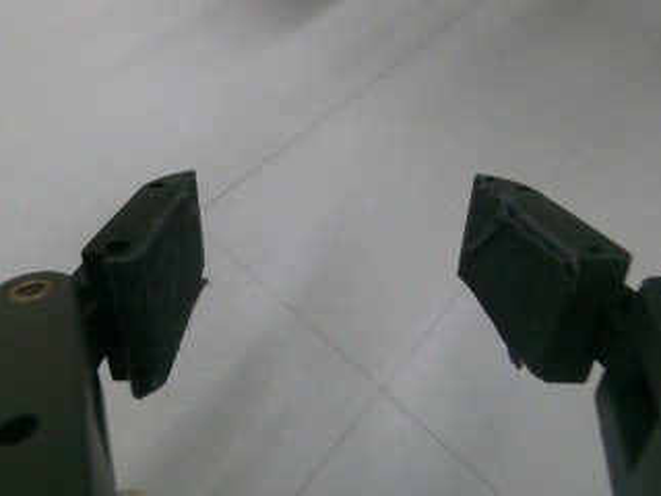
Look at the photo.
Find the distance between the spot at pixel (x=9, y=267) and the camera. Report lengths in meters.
It's about 0.148 meters away.
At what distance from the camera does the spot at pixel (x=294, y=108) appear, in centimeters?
Looks like 20.4 centimeters.
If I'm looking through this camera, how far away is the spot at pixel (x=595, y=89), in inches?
It's roughly 9.2 inches from the lens.
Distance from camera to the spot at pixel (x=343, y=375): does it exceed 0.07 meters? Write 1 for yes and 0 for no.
1
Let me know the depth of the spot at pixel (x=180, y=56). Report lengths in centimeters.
Roughly 21.4 centimeters.
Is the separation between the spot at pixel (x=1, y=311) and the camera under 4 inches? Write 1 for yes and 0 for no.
1
